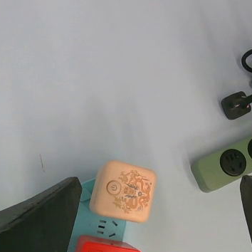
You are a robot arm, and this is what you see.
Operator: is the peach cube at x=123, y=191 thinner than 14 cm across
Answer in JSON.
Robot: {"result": true}
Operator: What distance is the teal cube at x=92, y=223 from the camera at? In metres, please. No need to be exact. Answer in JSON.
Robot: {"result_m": 0.32}
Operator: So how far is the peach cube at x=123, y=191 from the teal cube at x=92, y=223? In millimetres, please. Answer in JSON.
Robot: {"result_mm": 69}
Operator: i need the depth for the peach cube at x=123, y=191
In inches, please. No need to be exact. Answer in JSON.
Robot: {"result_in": 11}
